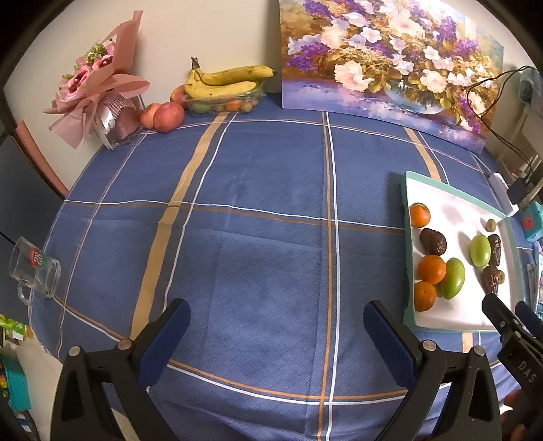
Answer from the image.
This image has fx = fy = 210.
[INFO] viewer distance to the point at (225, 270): 23.5 centimetres.
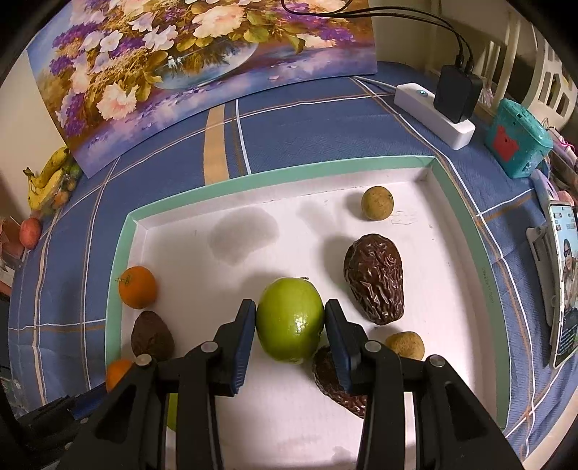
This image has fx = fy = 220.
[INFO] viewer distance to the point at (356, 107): 23.4 centimetres.
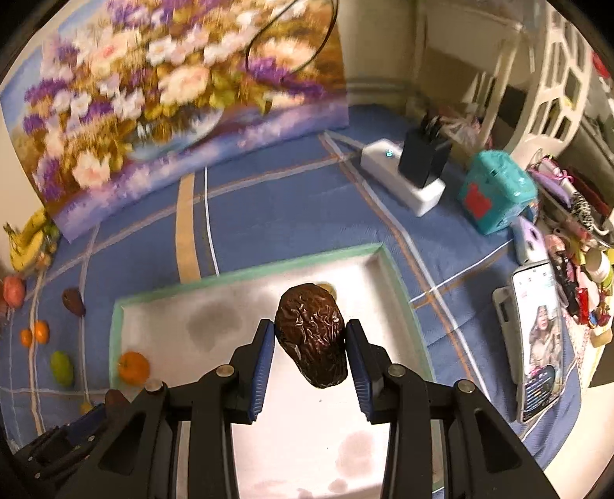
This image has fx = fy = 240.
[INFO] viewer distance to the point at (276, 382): 18.0 centimetres.
